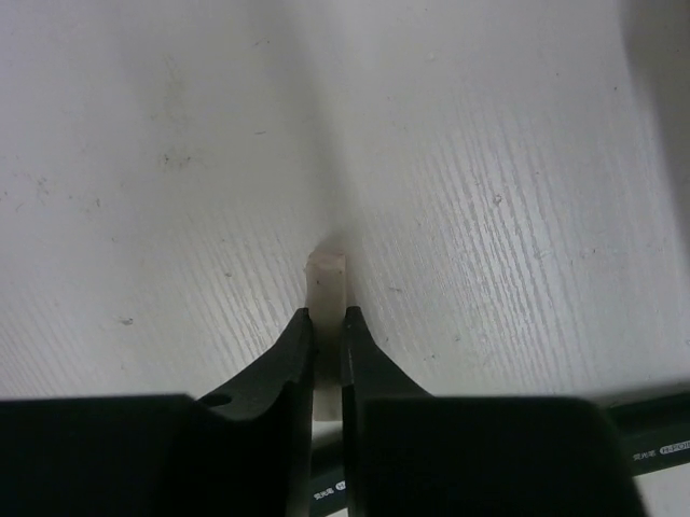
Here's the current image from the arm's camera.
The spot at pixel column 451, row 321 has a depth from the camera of 149 mm.
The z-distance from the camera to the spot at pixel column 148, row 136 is 137 mm.
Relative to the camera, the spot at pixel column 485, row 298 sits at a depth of 146 mm.
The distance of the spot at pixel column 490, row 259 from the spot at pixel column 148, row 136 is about 119 mm.
